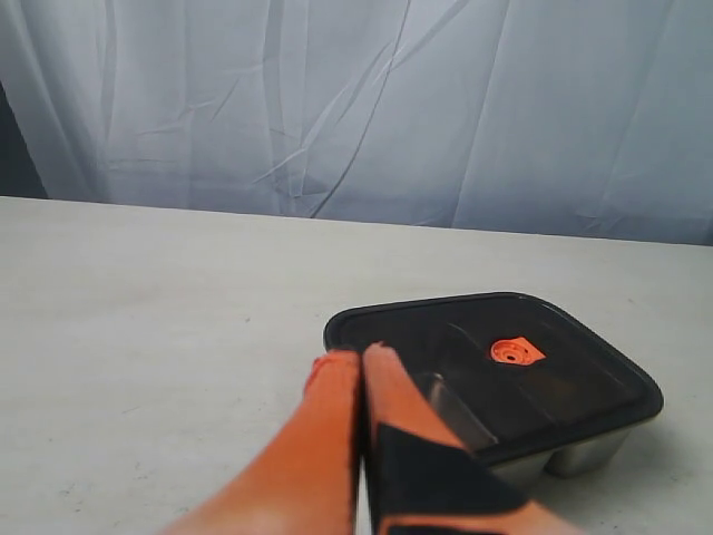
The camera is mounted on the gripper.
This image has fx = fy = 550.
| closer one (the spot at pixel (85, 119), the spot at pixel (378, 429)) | The spot at pixel (378, 429). |
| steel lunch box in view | Yes. |
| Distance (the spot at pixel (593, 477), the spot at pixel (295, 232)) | 415 mm. |
